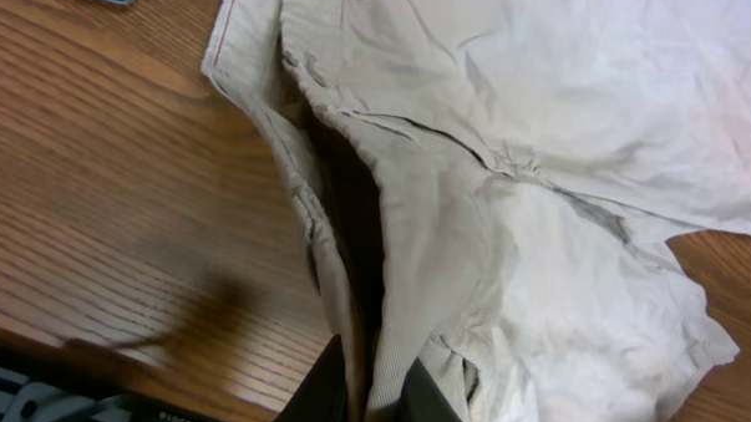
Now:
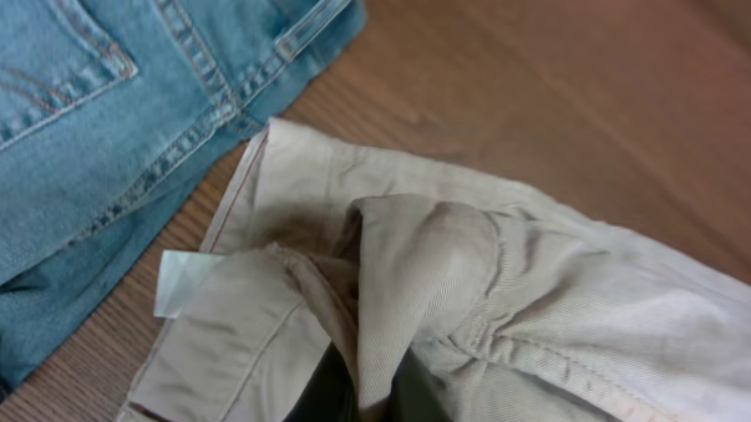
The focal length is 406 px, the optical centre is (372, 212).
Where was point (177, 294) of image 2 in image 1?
out of view
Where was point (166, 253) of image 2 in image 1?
out of view
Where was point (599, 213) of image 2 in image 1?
out of view
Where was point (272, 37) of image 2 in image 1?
out of view
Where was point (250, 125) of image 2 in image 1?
out of view
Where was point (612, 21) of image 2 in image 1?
out of view
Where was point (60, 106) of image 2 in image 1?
out of view
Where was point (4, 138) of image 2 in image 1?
out of view
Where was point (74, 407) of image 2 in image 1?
[182, 21]
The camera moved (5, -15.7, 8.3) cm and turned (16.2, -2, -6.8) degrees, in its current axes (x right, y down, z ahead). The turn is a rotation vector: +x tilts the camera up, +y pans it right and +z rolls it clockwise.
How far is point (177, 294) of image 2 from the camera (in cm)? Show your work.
Same point in image 1: out of view, so can't triangulate
Estimated depth ≈ 21.9 cm
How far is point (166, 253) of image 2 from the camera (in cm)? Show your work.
Same point in image 1: out of view, so can't triangulate
Estimated depth ≈ 22.2 cm
